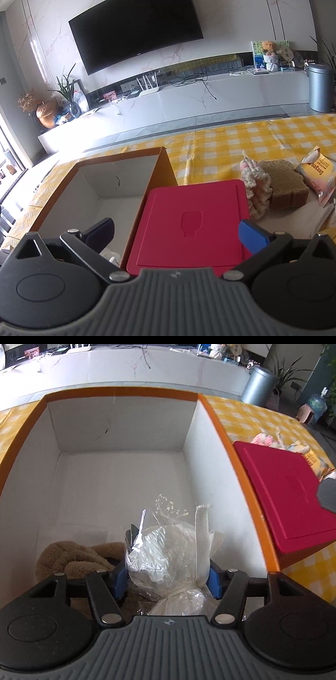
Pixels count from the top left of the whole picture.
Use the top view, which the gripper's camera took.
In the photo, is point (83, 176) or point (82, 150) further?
point (82, 150)

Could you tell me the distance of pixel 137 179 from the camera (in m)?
0.387

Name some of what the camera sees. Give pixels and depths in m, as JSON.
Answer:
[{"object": "snack packet", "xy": [325, 173], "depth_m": 0.240}, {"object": "brown toast-shaped cushion", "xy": [286, 186], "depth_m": 0.255}, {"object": "yellow checked cloth", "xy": [231, 144], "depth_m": 0.472}, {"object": "red lid", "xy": [193, 220], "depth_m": 0.187}, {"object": "box", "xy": [59, 191], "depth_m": 0.333}, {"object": "grey bin", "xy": [319, 87], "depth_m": 1.098}]

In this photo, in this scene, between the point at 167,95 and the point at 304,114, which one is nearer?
the point at 304,114

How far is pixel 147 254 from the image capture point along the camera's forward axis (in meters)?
0.169

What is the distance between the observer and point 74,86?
1.890 metres

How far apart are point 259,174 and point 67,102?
2134 millimetres

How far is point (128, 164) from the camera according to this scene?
36.7 centimetres

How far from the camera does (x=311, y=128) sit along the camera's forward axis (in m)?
0.428

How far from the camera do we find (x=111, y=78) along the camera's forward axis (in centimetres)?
182.8

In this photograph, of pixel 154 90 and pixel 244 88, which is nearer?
pixel 244 88

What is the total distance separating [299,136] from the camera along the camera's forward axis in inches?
16.34

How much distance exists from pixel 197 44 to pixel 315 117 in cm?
143.5

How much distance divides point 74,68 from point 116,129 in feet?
2.973

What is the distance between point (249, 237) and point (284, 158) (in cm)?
33.5

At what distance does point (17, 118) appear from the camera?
1.924m

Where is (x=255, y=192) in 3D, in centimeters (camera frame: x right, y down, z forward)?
(12.9, 3.5, 26.4)

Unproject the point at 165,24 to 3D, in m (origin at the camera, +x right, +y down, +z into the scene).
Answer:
(-0.042, -1.235, 1.331)
